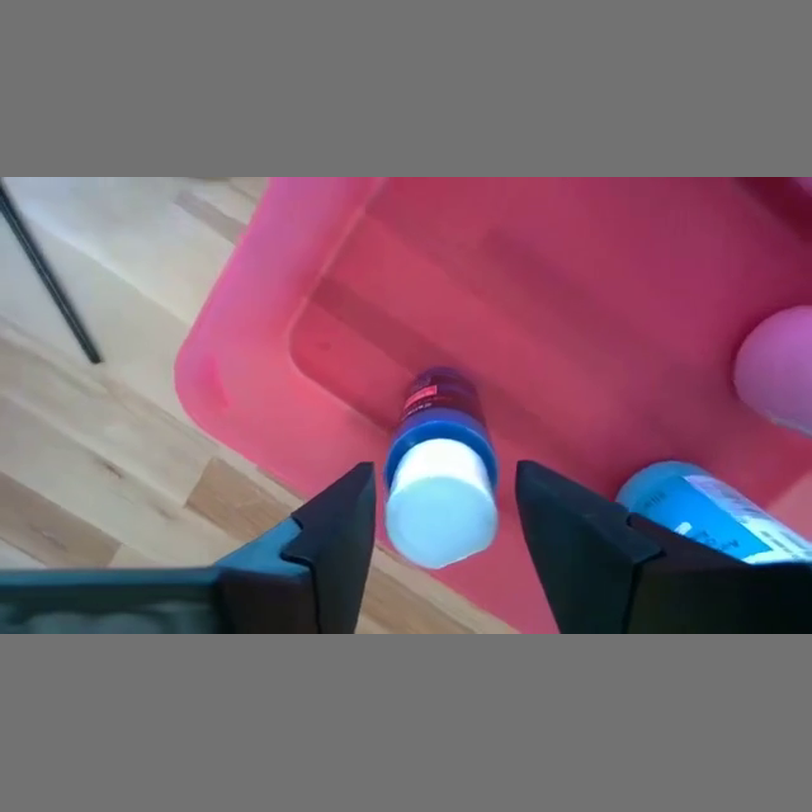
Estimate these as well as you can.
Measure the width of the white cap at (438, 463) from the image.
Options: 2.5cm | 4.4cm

2.5cm

